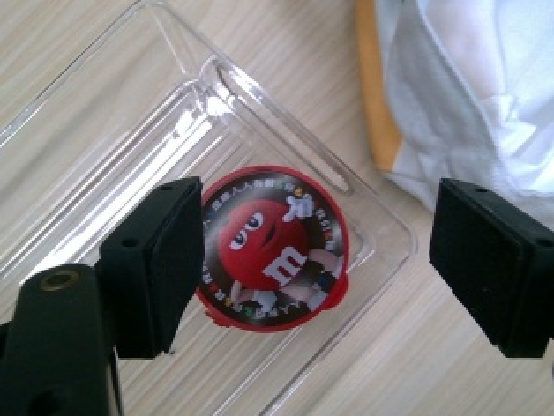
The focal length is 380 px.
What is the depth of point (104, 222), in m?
0.23
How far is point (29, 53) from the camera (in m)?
0.24
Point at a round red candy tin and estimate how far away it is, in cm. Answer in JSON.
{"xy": [274, 226], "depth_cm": 14.6}
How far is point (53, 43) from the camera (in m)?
0.24
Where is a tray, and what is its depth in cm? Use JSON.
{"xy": [152, 113], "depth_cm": 23.6}
